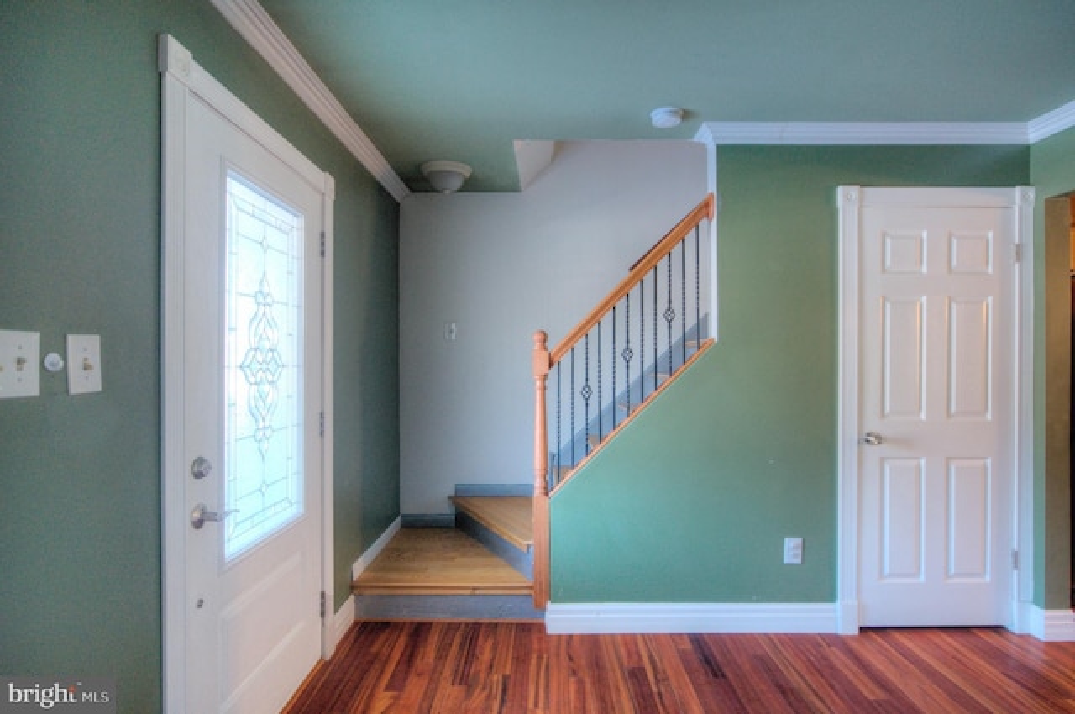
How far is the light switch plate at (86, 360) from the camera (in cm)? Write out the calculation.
Edge pixels: (82, 334), (85, 394)
Real size ≈ 12.9 cm
Size in the image = √((85 - 82)² + (394 - 334)²) = 60 px
Focal length ≈ 510 px
Depth = focal length × real size / size in the image = 510 × 12.9 / 60 = 109.7 cm
